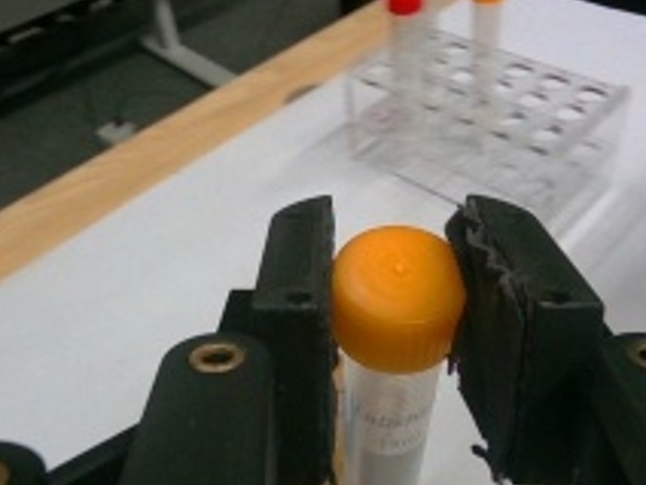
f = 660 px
As the crow flies, pixel (4, 105) to the orange-capped tube seen at (397, 297) is 200 centimetres.
In camera coordinates, the orange-capped tube seen at (397, 297) has a depth of 9 centimetres.
The Euclidean distance from pixel (208, 434) to pixel (522, 456) measures 4 centimetres.
Pixel (482, 157) appears at a camera distance of 39 centimetres.
The depth at pixel (324, 96) is 53 centimetres.
The 3D distance between pixel (434, 68) and pixel (324, 96) comes to 14 centimetres.
Pixel (632, 456) appears at a camera distance of 6 centimetres.
